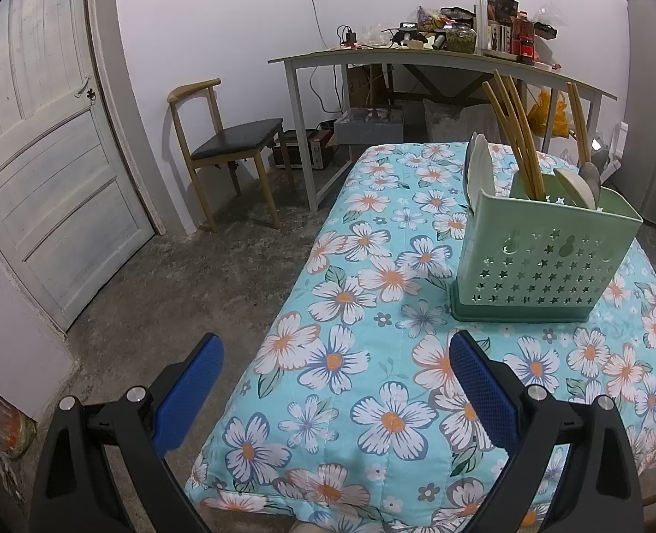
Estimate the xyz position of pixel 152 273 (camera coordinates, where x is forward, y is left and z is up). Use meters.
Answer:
(1.154, 0.826, -0.038)

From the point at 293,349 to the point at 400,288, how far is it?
13.0 cm

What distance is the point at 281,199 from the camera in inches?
57.55

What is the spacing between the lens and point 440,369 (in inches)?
8.96

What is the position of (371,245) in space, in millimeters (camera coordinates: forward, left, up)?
(352, -54, 27)

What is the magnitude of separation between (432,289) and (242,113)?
1537 mm

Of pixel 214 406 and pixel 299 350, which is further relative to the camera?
pixel 214 406

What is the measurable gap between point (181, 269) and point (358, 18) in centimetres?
210.3

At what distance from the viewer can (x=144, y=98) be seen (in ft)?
2.786

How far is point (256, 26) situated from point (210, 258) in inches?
55.13

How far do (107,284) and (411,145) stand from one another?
148.0 cm

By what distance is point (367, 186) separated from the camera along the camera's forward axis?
1.513 feet

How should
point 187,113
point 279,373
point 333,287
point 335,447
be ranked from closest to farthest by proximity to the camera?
point 335,447
point 279,373
point 333,287
point 187,113

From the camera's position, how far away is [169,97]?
849mm

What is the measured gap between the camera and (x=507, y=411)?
62 mm

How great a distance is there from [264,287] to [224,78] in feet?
3.684

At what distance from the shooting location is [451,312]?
269 millimetres

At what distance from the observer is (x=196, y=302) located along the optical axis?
0.999 m

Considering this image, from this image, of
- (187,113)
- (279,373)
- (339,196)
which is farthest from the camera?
(187,113)

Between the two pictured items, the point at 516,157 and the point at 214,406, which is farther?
the point at 214,406

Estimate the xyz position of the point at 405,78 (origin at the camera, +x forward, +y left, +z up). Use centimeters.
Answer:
(159.4, -52.8, 130.3)

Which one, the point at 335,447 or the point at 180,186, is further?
the point at 180,186

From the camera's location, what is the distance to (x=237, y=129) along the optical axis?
1.206m
